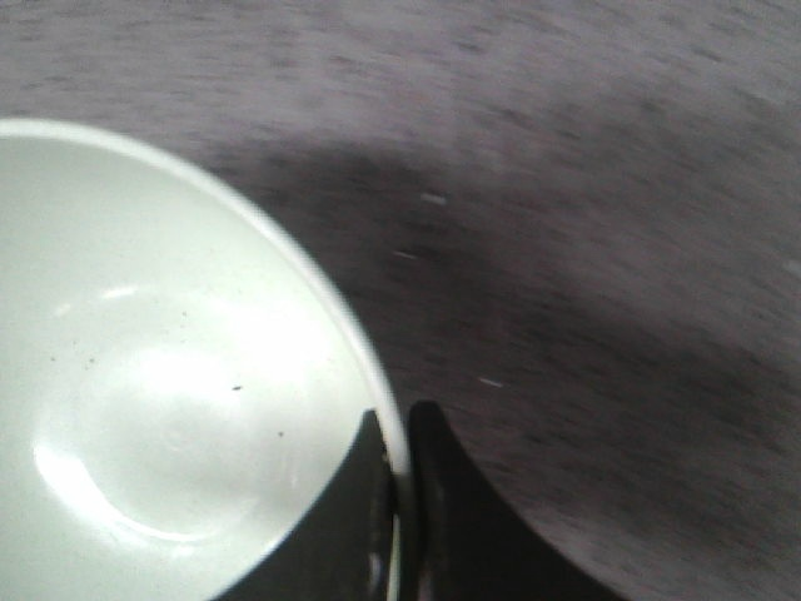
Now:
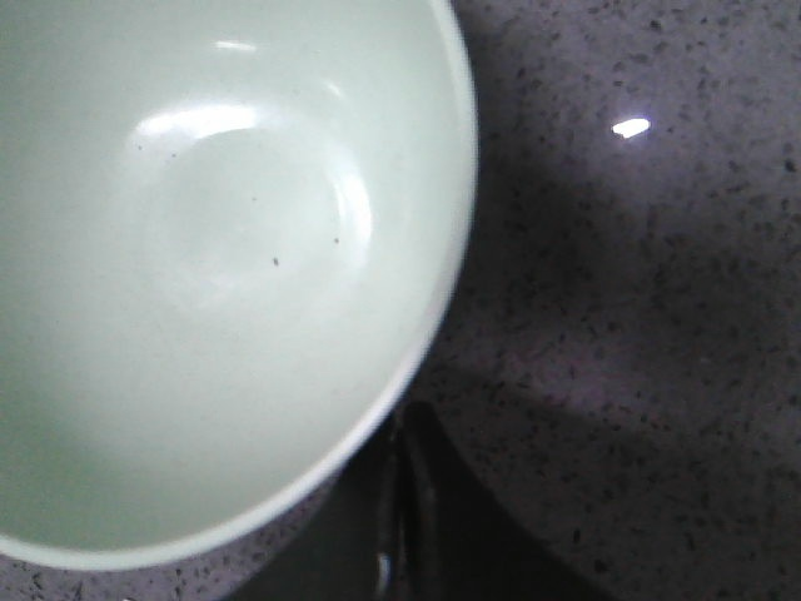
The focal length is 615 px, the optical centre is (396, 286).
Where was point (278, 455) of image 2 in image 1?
out of view
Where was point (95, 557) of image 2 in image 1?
out of view
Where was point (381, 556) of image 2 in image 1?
on the gripper
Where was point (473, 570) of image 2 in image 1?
on the gripper
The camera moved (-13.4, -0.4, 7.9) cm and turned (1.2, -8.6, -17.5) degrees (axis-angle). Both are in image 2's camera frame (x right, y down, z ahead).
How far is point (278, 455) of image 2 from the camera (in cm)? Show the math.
Same point in image 1: out of view, so can't triangulate
Estimated depth ~ 12.2 cm
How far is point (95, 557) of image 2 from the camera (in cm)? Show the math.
Same point in image 1: out of view, so can't triangulate
Estimated depth ~ 10.2 cm
